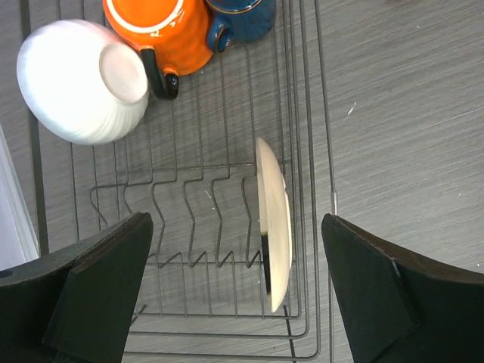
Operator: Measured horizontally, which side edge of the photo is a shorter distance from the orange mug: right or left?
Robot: left
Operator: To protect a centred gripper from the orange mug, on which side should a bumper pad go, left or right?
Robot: left
